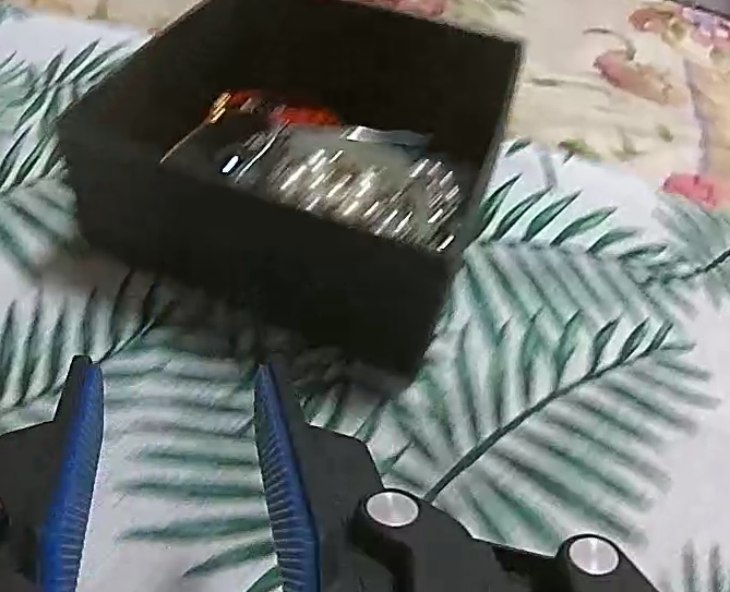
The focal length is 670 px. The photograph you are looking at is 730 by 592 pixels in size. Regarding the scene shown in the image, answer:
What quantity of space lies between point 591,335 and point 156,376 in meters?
0.147

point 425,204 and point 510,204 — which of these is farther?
point 510,204

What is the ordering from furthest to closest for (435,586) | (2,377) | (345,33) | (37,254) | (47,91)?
(47,91) → (345,33) → (37,254) → (2,377) → (435,586)

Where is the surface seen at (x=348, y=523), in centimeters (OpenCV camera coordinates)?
(-0.1, 3.0, 8.6)

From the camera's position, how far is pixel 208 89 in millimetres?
268

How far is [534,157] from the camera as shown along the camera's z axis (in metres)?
0.289

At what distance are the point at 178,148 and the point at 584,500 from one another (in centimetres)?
19.1

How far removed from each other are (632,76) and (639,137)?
183 mm

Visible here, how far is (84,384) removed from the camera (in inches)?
4.10

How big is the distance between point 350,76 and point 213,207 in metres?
0.120

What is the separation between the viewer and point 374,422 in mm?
197

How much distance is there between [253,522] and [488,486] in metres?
0.067

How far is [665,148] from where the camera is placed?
82.5cm

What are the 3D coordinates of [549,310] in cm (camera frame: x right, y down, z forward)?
(6.6, 0.6, 23.4)

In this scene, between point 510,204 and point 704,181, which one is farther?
point 704,181

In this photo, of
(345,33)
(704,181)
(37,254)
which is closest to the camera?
(37,254)

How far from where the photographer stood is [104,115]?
0.676 feet

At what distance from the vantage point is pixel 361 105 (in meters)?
0.282

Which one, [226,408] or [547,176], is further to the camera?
[547,176]

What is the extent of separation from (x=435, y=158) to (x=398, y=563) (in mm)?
214

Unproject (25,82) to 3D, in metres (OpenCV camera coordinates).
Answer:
(-0.168, -0.108, 0.295)

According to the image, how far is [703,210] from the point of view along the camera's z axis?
0.274 m

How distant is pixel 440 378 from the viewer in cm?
21.1
